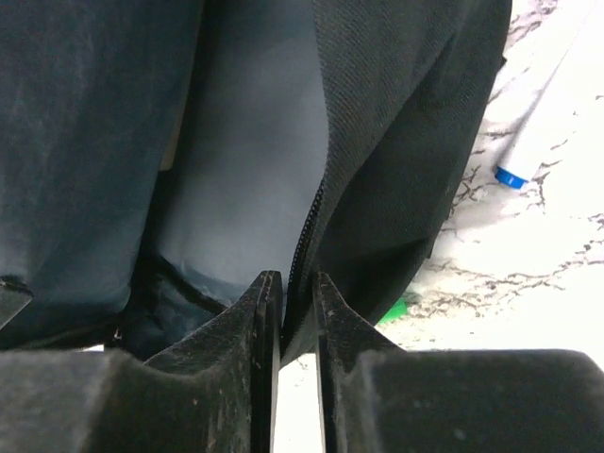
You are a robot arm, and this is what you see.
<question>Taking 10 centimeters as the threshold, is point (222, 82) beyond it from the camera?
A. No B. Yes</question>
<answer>B</answer>
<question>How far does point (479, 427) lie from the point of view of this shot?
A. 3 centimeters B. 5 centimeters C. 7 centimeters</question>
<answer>A</answer>
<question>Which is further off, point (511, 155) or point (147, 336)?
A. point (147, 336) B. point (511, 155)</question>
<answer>A</answer>
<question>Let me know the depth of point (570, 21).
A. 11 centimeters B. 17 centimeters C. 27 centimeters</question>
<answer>B</answer>
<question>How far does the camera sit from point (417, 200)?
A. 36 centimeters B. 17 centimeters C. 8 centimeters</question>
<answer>B</answer>
